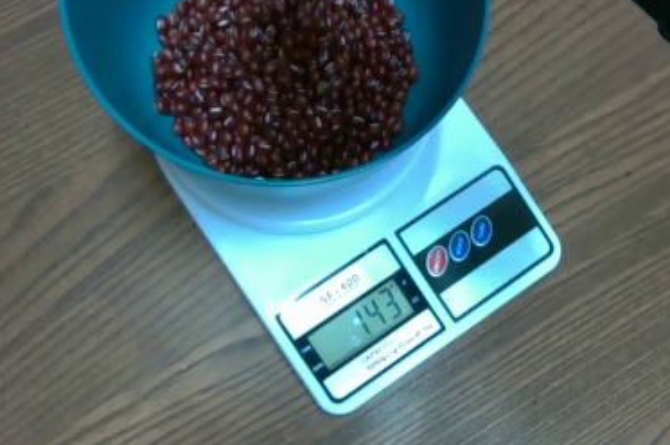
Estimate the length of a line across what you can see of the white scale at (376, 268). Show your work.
Real size ≈ 14.9 cm
Edge pixels: (245, 292), (486, 132)
Size in the image = √((486 - 245)² + (292 - 132)²) = 289 px
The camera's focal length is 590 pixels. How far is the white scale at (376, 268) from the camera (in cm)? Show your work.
Distance from the camera = focal length · real size / size in the image = 590 · 14.9 / 289 = 30.4 cm
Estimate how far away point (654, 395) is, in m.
0.315
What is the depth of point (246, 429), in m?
0.296
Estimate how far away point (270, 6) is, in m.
0.272
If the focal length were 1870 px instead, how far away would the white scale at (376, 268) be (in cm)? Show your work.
Distance from the camera = focal length · real size / size in the image = 1870 · 14.9 / 289 = 96.4 cm
